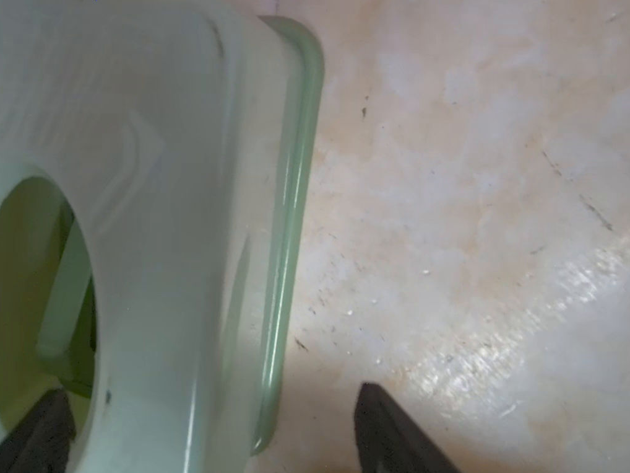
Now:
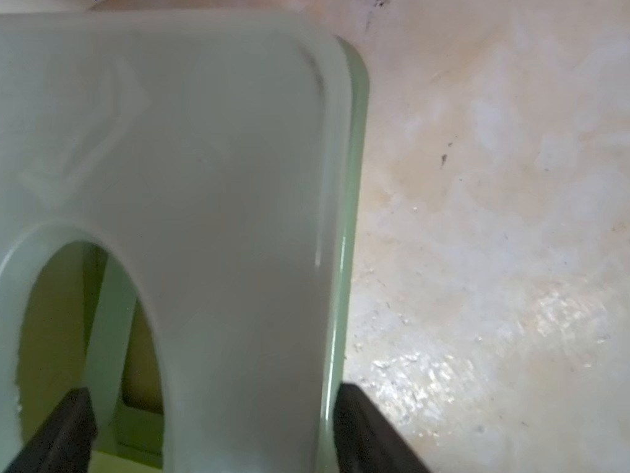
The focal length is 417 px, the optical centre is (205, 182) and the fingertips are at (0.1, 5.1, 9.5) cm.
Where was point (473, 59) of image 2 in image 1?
[371, 18]
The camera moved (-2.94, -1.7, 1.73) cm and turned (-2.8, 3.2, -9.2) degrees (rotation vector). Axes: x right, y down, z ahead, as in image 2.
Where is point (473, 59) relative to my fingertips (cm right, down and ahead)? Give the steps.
In image 1: (371, 18)
Lens distortion: small
With the camera's turn undone = (371, 18) rotated by (2.8, -3.2, 9.2) degrees = (373, 25)
Disparity in x = 373 - 473 = -100 px
Pixels from centre = 373 - 205 = 168 px
Depth = (focal length * move right - pixels from centre * move ahead) / disparity = (417 * (-2.94) - 168 * 1.73) / (-100) = (-1225.98 - 290.64) / (-100) = -1516.62 / (-100) = 15.2 cm
Right of the camera: about 9.8 cm
Down from the camera: about -4.2 cm
Offset = (right, down, depth) - fingertips = (9.8, -4.2, 15.2) - (0.1, 5.1, 9.5) = (9.7, -9.3, 5.7) cm
Between the fingers? no
